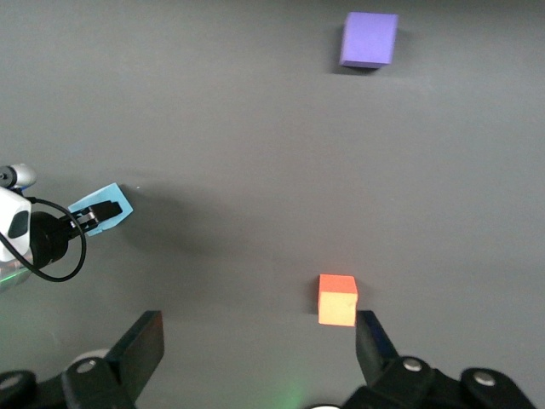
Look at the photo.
<question>How far does pixel (372, 357) lie from the point of view of this shot? A rough figure will do.</question>
<answer>About 12 cm from the camera.</answer>
<question>So how far away from us is pixel (427, 93) in this picture? A rough figure will do.</question>
<answer>Pixel (427, 93) sits about 50 cm away.</answer>
<question>The purple block @ (369, 40) and the orange block @ (337, 299): which of them is farther from the lens?</question>
<answer>The orange block, by depth.</answer>
